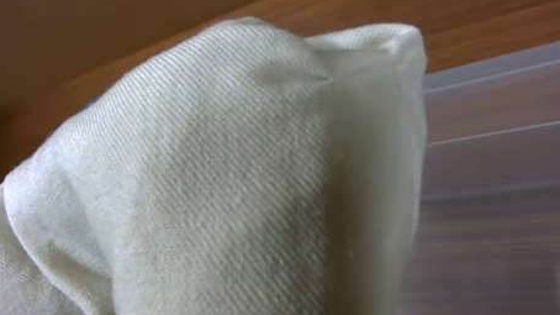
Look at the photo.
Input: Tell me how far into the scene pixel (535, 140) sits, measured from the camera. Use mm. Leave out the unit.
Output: 247
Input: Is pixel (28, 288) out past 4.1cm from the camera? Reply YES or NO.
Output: YES
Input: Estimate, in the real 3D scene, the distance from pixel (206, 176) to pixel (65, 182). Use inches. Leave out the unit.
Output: 1.3
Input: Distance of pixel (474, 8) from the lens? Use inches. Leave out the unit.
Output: 11.4
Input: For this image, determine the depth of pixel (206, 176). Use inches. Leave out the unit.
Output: 2.5
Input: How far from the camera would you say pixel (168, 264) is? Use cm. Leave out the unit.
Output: 6.4
